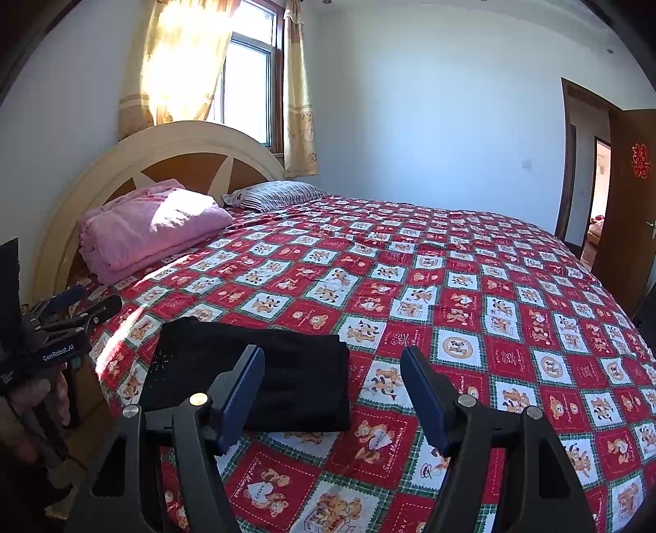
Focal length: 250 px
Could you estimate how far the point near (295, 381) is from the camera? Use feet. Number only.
1.0
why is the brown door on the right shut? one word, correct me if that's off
Open
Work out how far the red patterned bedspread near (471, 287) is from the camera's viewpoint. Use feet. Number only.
1.7
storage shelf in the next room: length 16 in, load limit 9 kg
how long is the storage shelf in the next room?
The shelf is 16 in long.
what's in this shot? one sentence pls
A bedroom with a large bed under a red patterned cover, with a folded black cloth, a pink quilt and a striped pillow on it, and black grippers in the foreground.
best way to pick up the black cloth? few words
Pinch an edge and lift gently.
